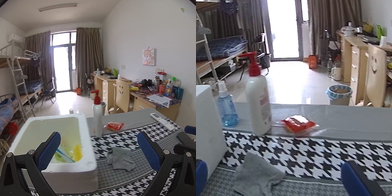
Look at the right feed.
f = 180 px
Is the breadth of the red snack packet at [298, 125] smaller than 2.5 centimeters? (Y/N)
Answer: N.
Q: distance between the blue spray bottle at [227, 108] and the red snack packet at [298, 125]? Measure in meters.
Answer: 0.197
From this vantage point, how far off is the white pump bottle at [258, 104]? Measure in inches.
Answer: 15.4
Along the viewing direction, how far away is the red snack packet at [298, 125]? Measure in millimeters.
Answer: 415
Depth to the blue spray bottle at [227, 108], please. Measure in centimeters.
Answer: 46.5
